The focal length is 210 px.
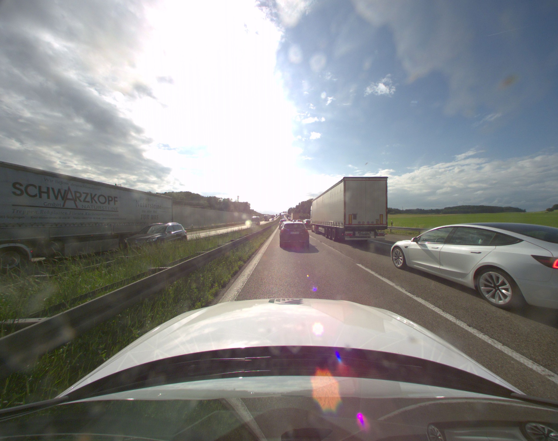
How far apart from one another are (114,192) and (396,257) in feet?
50.4

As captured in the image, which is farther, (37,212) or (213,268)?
(37,212)

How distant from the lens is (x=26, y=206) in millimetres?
8262

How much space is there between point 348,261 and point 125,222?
45.5 feet

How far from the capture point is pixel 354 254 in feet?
29.7

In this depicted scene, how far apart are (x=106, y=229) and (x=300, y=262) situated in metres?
11.6

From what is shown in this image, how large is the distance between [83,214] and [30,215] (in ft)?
7.34

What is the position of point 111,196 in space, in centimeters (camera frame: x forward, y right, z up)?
(1233, -1013, 134)

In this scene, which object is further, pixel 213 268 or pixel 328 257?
pixel 328 257

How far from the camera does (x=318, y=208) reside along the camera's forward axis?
20.9 metres

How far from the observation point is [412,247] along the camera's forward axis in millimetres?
5833

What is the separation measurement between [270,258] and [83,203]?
10.2 metres

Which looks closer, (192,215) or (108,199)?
(108,199)

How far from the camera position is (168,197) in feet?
61.1

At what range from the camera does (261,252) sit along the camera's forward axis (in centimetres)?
1001

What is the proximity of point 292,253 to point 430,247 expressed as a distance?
216 inches

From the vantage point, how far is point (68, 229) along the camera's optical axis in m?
9.80

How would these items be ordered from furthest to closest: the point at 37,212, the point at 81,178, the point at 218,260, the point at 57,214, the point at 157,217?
the point at 157,217 > the point at 81,178 > the point at 57,214 > the point at 37,212 > the point at 218,260

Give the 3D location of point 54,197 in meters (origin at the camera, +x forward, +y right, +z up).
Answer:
(9.26, -10.15, 0.94)

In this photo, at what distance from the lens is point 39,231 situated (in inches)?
342

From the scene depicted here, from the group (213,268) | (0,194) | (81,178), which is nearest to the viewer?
(213,268)

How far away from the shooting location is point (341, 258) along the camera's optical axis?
328 inches

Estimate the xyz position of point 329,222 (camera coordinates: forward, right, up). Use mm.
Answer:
(16138, 3595, -248)
